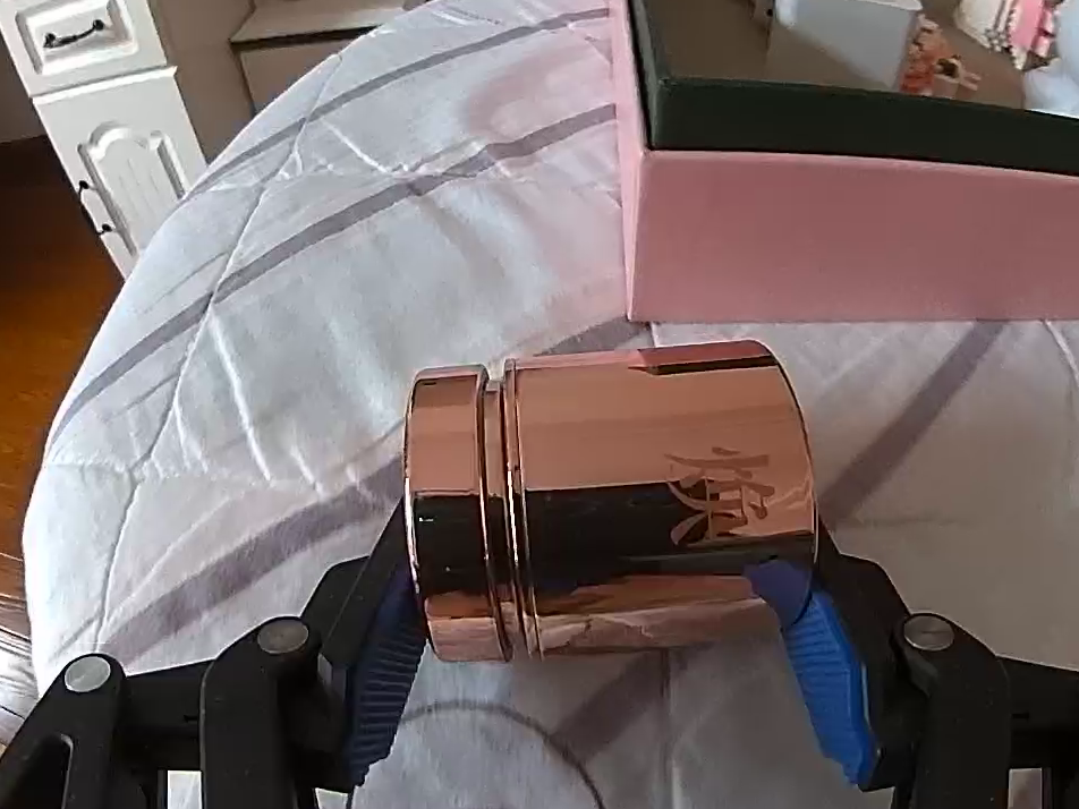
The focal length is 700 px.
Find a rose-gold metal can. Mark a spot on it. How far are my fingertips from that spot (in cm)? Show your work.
Where the fingertips would meet: at (596, 502), depth ≈ 13.1 cm
Rose-gold metal can: at (604, 502), depth ≈ 9.0 cm
Ahead = object depth - fingertip depth = 9.0 - 13.1 = -4.1 cm
Right of the fingertips ≈ 0.1 cm
Down from the fingertips ≈ -1.1 cm
Total distance = √(ahead² + right² + down²) = √((-4.1)² + 0.1² + (-1.1)²) = 4.2 cm
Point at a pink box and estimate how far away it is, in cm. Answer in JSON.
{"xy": [724, 236], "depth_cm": 13.6}
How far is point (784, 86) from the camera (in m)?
0.116
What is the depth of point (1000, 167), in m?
0.123
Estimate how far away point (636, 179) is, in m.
0.129
